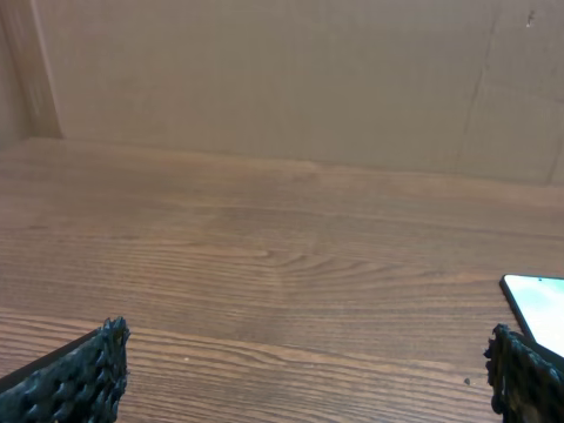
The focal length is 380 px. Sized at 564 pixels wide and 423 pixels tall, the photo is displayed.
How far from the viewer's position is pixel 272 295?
1.155 feet

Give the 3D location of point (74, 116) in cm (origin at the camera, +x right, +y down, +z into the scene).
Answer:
(-34.5, -15.8, 66.4)

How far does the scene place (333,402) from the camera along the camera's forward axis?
25.9 cm

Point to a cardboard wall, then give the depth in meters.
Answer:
[311, 81], 0.562 meters

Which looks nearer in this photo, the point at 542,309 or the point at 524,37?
the point at 542,309

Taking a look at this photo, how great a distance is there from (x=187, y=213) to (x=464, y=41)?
17.02 inches

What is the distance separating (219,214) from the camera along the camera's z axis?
477 millimetres

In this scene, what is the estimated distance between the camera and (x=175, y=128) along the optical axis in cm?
63.9

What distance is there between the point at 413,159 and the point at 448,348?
35.9cm

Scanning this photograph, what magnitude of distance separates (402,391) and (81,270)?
1.019ft

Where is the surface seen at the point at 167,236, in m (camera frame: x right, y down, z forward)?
(-0.126, 0.028, 0.435)

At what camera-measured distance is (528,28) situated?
18.80 inches

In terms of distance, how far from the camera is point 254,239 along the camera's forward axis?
1.413ft

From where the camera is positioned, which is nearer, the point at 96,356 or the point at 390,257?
the point at 96,356

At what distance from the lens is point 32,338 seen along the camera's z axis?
0.310 metres

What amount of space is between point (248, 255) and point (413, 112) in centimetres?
33.7

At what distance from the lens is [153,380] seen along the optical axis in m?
0.277

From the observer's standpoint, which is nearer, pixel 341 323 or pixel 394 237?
pixel 341 323
